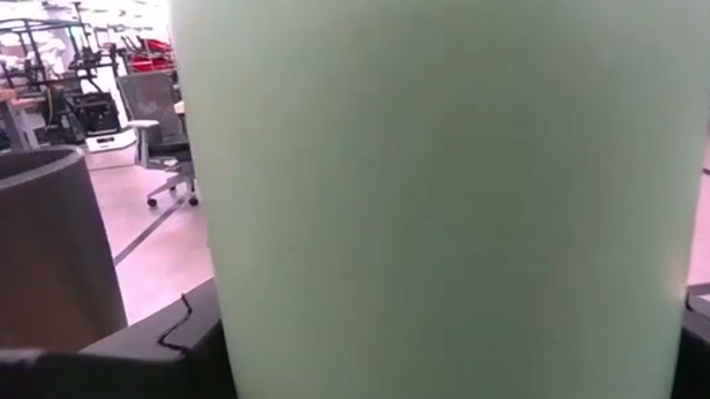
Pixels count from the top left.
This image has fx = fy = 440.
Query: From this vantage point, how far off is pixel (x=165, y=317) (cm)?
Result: 7.0
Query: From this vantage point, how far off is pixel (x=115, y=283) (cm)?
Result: 16.0
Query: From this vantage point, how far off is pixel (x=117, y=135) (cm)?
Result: 436.9
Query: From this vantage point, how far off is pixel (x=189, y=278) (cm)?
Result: 210.0
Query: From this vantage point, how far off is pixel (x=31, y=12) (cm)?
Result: 392.9
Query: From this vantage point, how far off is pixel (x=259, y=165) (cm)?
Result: 4.8
